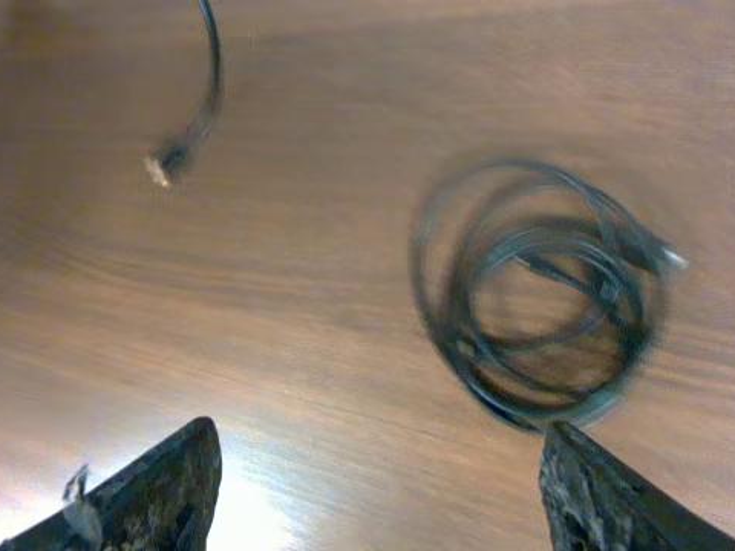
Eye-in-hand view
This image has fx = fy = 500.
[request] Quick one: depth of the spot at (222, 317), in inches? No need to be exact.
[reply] 18
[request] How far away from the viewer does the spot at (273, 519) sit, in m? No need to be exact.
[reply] 0.38
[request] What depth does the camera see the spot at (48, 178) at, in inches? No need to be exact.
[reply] 24
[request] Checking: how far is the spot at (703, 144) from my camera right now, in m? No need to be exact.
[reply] 0.32
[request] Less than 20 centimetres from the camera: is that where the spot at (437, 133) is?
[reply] no
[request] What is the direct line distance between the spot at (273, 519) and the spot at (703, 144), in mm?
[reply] 407
